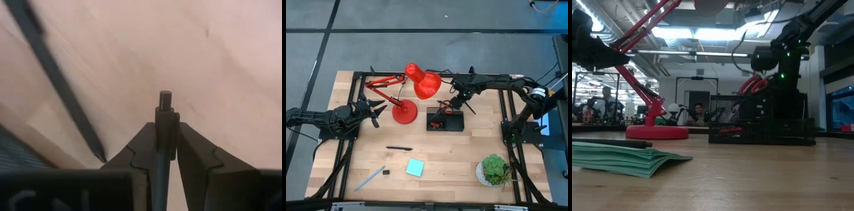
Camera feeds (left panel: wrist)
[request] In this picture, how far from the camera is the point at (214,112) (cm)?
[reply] Its depth is about 15 cm.
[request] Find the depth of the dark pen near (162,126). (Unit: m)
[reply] 0.10 m from the camera.
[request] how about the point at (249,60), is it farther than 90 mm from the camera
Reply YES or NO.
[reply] YES
